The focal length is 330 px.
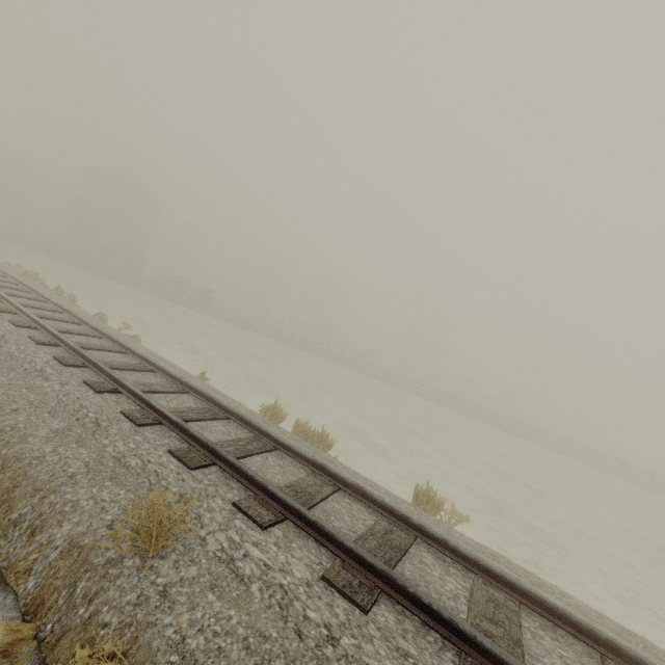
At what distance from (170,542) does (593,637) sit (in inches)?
195

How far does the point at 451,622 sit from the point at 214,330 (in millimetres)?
29381

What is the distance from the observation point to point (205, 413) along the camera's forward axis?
680 centimetres

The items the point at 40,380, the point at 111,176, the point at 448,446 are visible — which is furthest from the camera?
the point at 111,176

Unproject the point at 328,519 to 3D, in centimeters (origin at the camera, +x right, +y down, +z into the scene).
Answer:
(-5, 262, 468)

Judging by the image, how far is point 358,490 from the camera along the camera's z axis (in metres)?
5.51

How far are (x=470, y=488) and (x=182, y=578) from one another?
11856 mm

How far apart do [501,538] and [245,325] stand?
3478 centimetres

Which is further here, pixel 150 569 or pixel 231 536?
pixel 231 536

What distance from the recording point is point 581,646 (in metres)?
3.90

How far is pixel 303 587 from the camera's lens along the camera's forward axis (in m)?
3.34

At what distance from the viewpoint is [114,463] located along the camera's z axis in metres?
4.46

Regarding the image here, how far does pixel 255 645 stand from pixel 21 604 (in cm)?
213

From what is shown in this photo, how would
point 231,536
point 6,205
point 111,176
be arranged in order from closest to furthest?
point 231,536
point 111,176
point 6,205

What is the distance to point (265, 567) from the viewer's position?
3.46 m

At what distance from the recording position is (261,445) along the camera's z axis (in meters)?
6.20

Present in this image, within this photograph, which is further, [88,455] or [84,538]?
[88,455]

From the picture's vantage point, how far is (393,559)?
13.7 feet

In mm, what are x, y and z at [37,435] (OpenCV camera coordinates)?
(-4021, 1411, 4539)

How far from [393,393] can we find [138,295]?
1140 inches

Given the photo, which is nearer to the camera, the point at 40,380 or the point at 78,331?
the point at 40,380
